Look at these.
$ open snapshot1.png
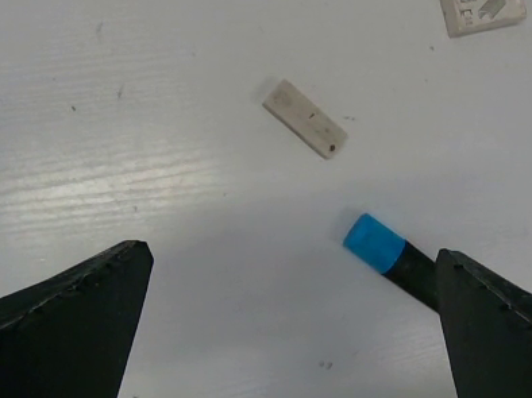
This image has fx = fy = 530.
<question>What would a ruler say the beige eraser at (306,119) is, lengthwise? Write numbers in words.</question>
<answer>six centimetres</answer>
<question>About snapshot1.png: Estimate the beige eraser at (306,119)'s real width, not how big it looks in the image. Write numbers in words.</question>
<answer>two centimetres</answer>
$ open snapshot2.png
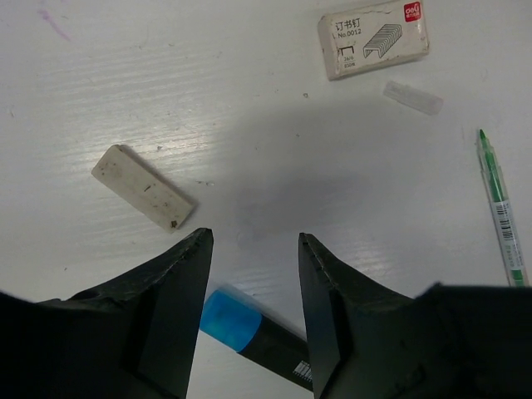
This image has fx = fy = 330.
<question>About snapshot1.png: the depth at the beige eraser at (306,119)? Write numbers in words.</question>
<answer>thirty-four centimetres</answer>
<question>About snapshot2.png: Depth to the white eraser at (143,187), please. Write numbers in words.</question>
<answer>seventeen centimetres</answer>
